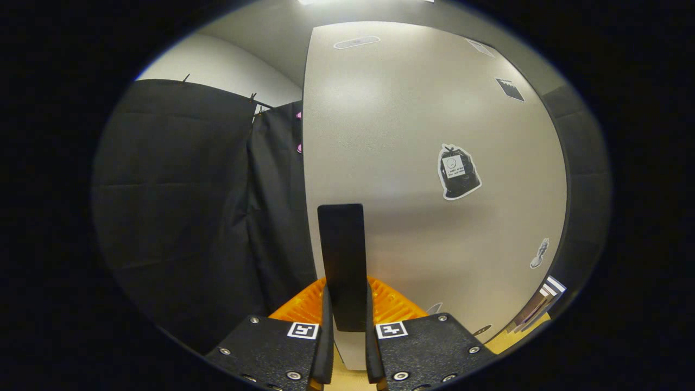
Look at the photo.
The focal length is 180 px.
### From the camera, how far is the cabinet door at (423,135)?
about 14.0 cm

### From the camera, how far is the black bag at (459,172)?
about 13.7 cm

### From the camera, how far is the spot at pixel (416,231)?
about 14.7 cm

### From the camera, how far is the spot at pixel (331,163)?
about 14.9 cm

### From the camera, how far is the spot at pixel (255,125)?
about 105.3 cm

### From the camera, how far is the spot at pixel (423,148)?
about 14.1 cm

